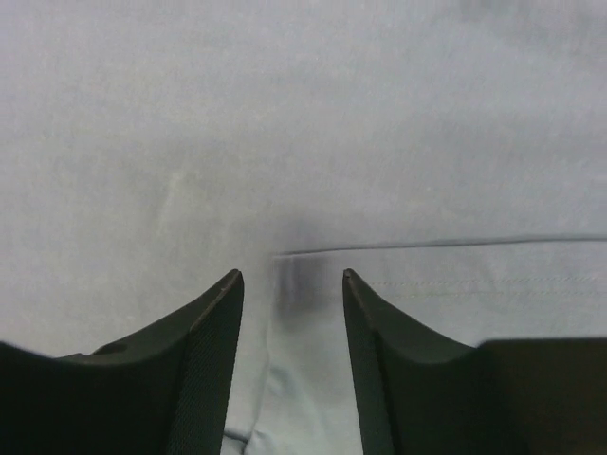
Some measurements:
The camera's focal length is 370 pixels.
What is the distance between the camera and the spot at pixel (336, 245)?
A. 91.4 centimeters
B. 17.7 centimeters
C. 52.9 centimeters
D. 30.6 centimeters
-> B. 17.7 centimeters
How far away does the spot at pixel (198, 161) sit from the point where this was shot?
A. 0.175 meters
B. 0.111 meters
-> A. 0.175 meters
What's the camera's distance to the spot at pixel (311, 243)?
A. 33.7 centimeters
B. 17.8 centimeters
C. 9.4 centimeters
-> B. 17.8 centimeters
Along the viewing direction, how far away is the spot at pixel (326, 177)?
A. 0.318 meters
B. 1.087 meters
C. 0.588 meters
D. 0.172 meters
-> D. 0.172 meters
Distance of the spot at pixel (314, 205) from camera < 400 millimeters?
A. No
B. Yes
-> B. Yes
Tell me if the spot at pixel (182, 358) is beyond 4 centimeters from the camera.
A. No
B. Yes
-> B. Yes
